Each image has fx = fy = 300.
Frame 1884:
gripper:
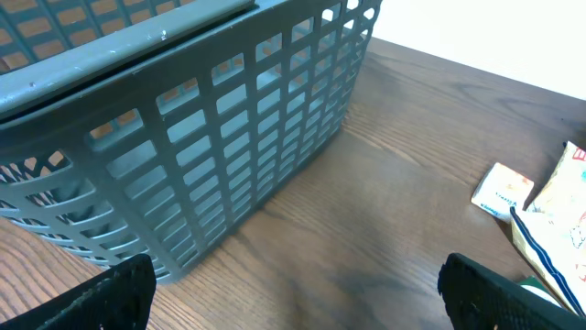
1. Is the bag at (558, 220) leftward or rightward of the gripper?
right
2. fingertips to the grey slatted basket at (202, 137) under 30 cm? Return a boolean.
true
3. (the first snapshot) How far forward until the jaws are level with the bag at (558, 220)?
23.0 cm
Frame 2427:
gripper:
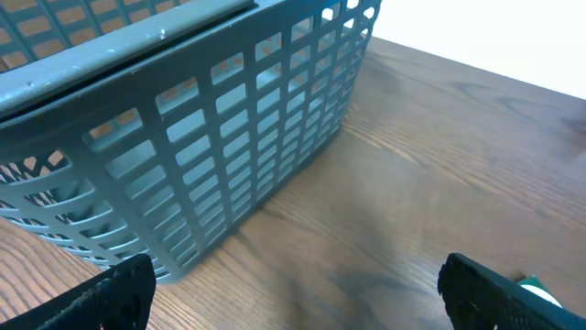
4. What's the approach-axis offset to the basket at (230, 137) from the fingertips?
13.8 cm
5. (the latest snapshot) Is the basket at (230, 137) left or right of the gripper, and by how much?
left: 4.8 cm
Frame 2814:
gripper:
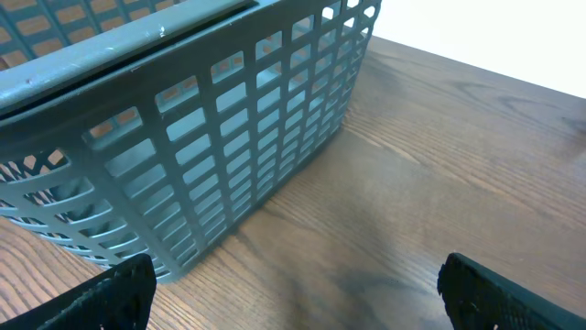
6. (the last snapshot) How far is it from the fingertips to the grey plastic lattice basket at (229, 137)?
14.5 cm
